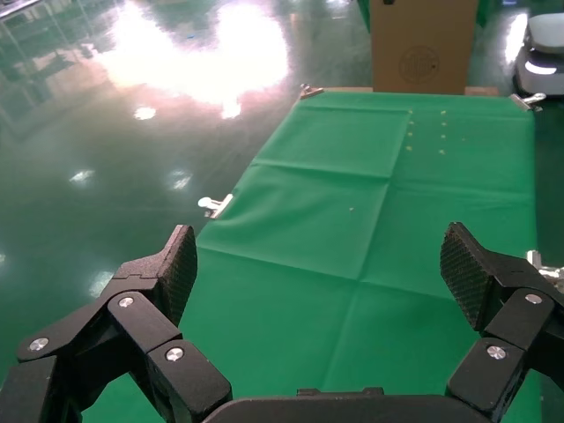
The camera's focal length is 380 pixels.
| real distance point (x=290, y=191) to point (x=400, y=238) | 239 mm |
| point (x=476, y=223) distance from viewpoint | 634 mm |
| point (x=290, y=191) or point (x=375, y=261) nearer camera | Point (x=375, y=261) |
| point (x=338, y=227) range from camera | 684 mm |
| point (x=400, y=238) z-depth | 642 mm |
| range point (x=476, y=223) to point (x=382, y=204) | 163 mm |
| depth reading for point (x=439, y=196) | 696 mm |
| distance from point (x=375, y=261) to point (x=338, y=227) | 98 mm |
